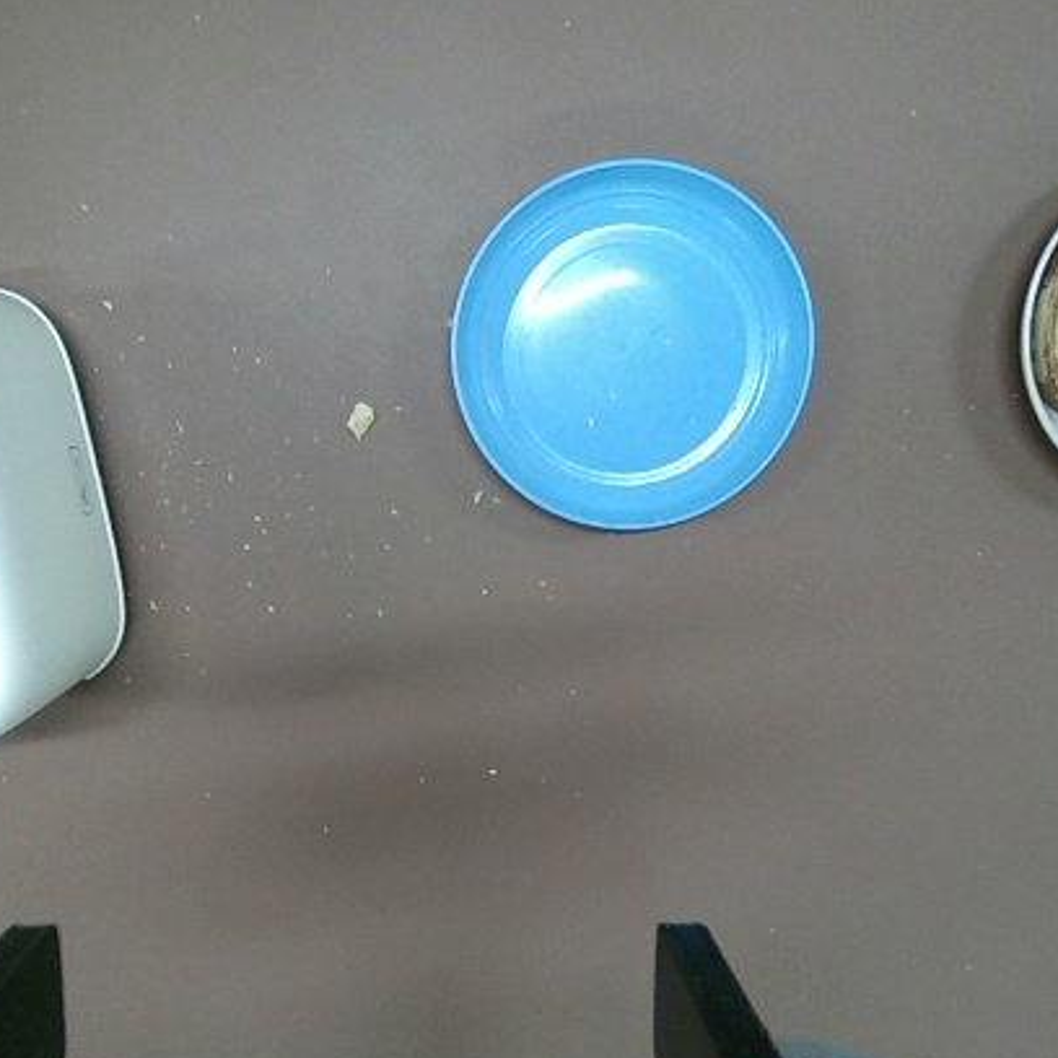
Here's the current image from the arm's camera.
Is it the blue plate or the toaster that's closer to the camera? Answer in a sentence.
The toaster sits closer.
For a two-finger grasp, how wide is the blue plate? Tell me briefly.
Around 0.201 m, I'd say.
